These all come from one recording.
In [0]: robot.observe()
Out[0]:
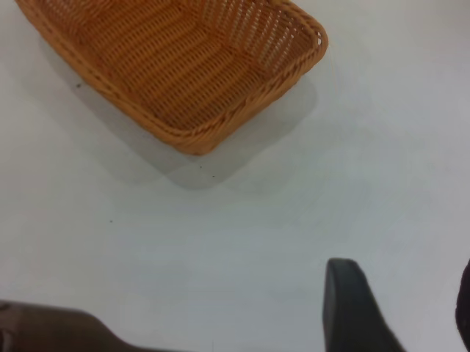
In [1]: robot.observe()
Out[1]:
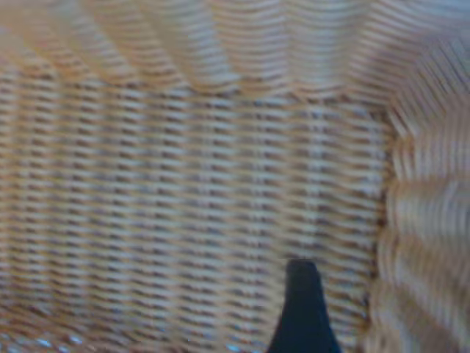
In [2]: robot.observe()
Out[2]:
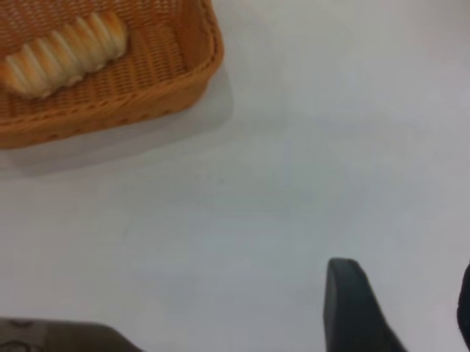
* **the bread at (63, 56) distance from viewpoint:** 0.455 m
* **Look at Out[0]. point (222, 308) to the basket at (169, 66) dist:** 0.270 m
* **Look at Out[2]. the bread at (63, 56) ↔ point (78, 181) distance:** 0.128 m
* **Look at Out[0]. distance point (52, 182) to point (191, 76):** 0.186 m
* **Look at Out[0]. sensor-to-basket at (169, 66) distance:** 0.502 m
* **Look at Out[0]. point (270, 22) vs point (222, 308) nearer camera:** point (222, 308)
